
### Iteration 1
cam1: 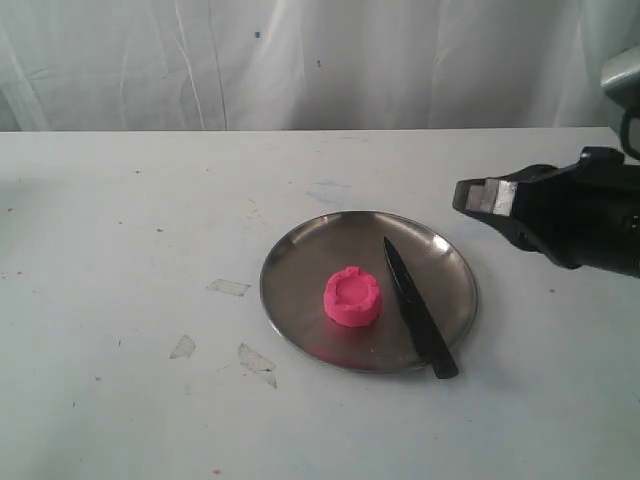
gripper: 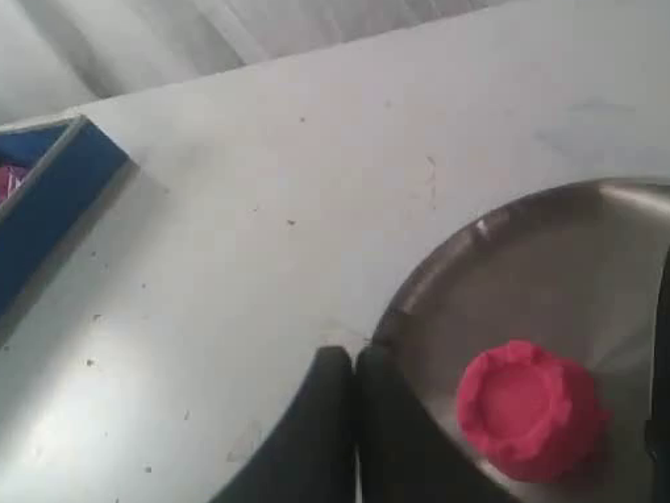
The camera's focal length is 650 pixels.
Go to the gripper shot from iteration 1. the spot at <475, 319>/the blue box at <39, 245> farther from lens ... The blue box at <39, 245>
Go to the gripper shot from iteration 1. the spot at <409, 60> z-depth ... 0.67 metres

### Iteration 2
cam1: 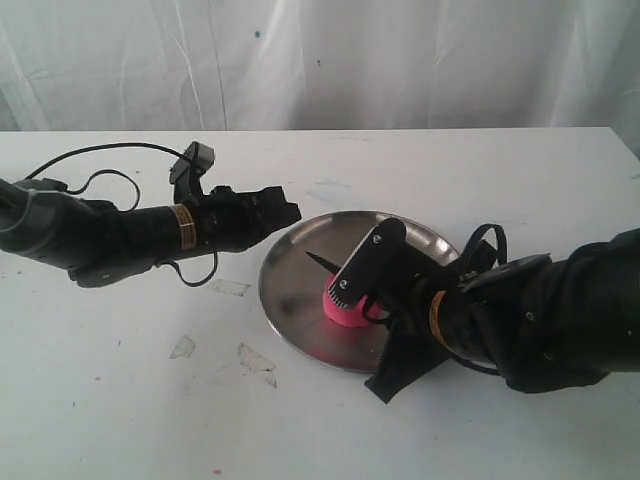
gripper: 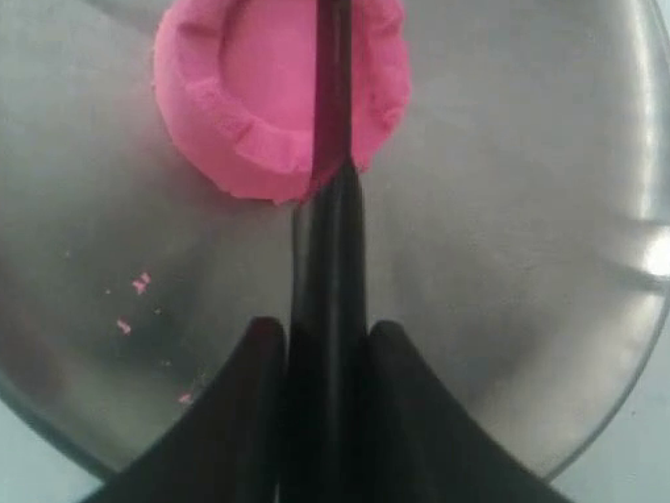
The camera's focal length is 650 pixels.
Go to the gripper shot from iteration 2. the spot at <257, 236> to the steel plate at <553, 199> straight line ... 0.11 metres
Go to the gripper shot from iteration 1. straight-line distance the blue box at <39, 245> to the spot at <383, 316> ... 0.50 metres

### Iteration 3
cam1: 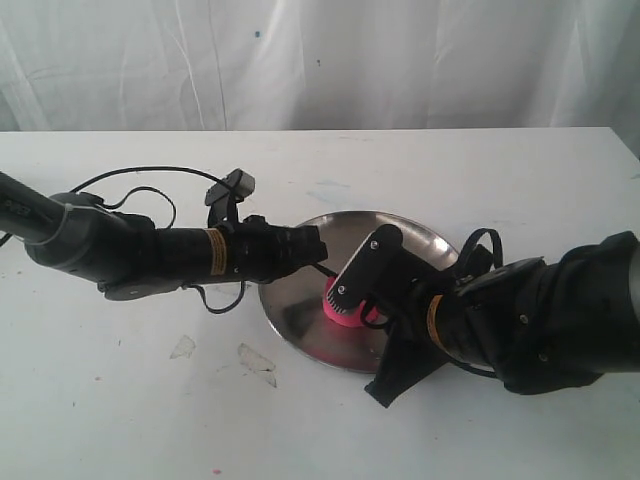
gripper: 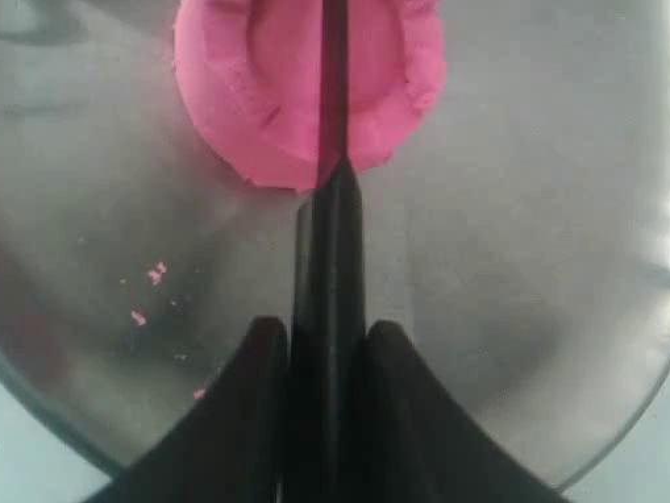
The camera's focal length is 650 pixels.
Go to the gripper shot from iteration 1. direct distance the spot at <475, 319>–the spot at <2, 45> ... 1.16 metres
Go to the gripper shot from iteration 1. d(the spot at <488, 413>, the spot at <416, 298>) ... 0.12 metres
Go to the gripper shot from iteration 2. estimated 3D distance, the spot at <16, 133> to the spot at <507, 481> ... 0.14 metres
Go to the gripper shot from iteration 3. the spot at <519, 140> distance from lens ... 0.21 metres
